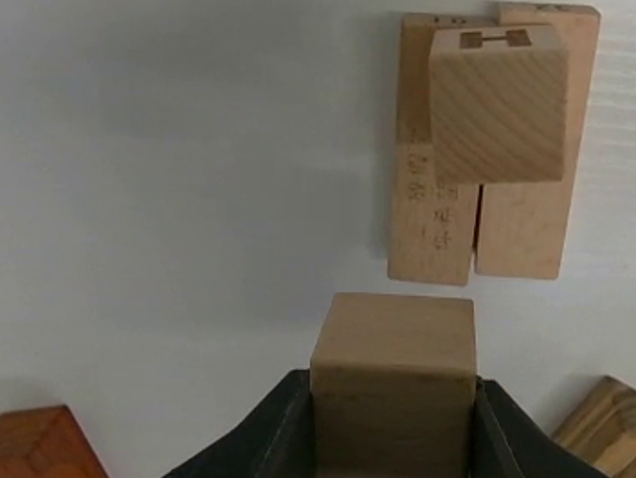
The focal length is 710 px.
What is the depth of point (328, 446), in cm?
13.4
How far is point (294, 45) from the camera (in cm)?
19.5
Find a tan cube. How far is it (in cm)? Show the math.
Position in the image: (395, 358)
Edge pixels: (312, 391), (472, 400)
Size in the image = sqrt((472 - 312)^2 + (400 - 391)^2) = 160 px
Actual size: about 2.9 cm
Depth = focal length * actual size / size in the image = 710 * 2.9 / 160 = 12.9 cm
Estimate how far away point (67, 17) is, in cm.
19.6
